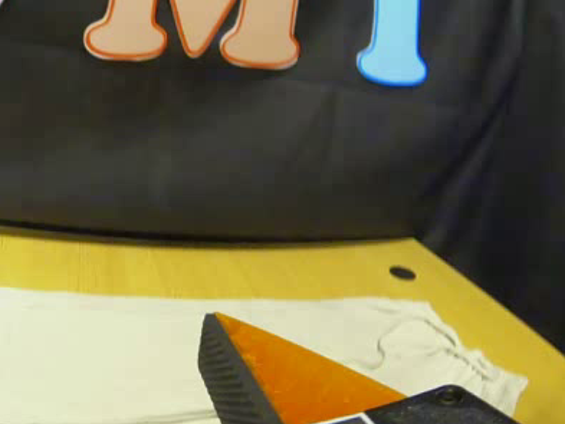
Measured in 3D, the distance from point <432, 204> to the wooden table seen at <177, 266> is 53.2 centimeters.
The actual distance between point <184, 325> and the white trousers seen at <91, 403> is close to 18.1 centimeters.
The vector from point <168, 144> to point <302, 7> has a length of 30.2 centimeters.
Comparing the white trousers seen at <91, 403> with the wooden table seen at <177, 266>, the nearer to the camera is the white trousers.
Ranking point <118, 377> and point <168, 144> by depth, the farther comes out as point <168, 144>.
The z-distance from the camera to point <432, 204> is 92.1 centimeters.
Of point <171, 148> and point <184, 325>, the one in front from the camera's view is point <184, 325>.
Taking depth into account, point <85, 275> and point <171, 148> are 24.1 centimeters apart.
